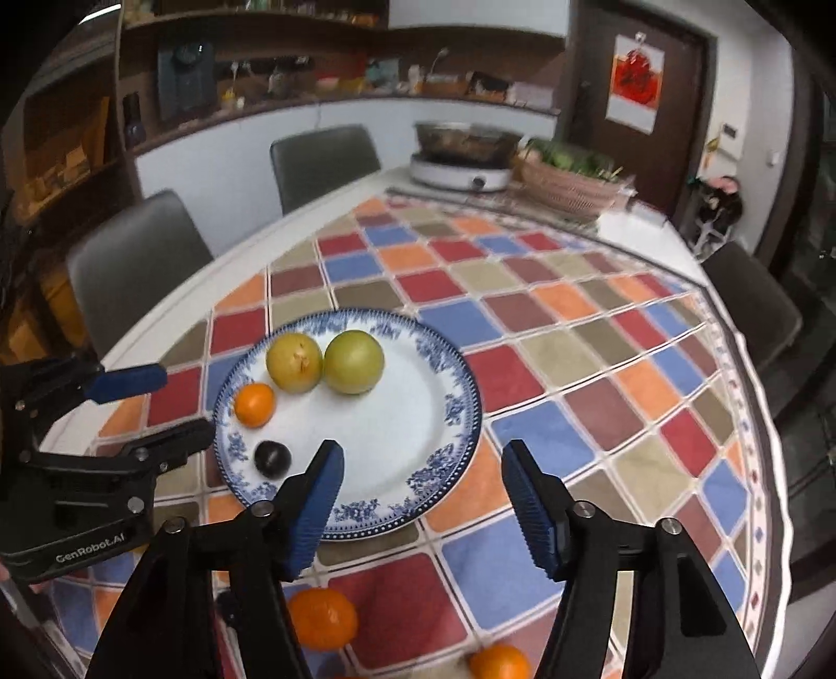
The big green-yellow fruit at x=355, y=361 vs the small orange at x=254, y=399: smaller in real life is the small orange.
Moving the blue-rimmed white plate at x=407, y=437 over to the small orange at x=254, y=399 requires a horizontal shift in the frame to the left.
